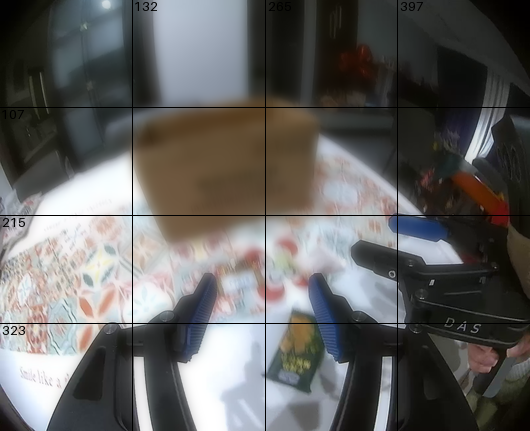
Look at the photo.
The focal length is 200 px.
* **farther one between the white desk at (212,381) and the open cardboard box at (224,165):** The open cardboard box.
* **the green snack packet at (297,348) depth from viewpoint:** 0.178 m.
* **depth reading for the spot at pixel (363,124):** 2.217 m.
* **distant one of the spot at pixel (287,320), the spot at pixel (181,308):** The spot at pixel (287,320).
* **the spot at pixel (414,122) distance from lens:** 0.957 m.
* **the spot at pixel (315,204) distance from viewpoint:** 0.345 m.
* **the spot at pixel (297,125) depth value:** 0.217 m.
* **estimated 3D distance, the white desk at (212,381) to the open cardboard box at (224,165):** 0.240 m.
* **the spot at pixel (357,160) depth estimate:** 0.460 m.
